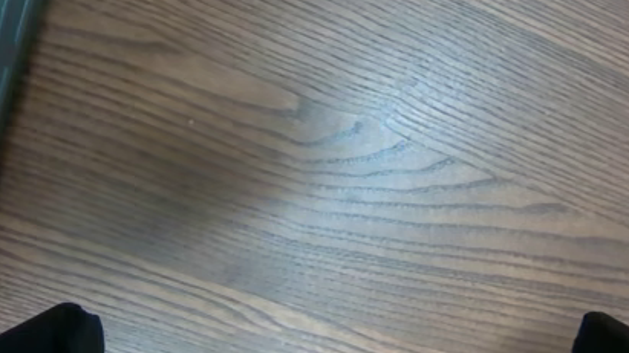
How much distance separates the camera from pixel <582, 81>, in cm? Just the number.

30.6

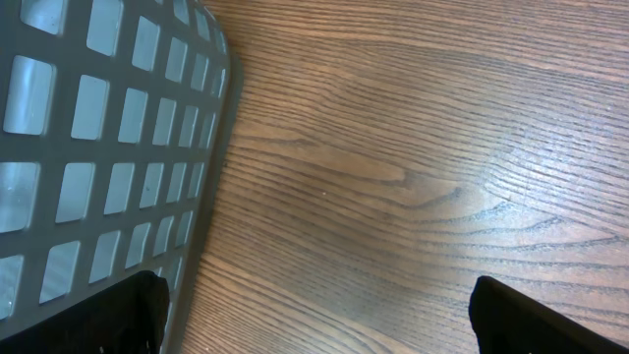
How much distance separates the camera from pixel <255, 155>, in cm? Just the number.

26.8

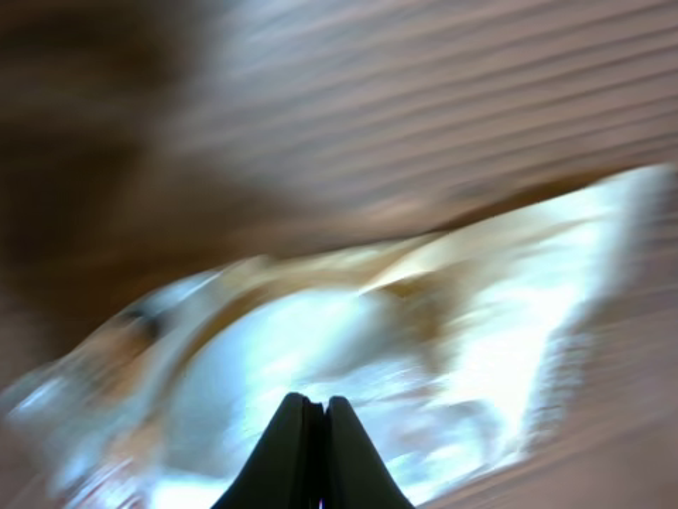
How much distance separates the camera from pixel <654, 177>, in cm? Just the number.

18.3

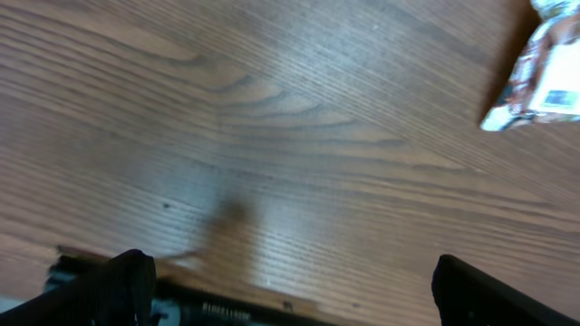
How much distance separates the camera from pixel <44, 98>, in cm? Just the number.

21.8

